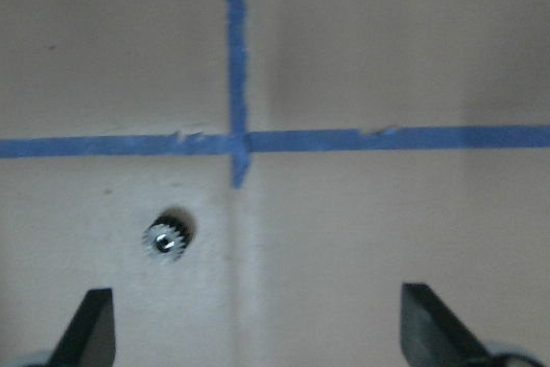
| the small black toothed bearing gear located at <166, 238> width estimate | 0.02 meters |
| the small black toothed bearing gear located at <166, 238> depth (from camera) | 0.27 meters |
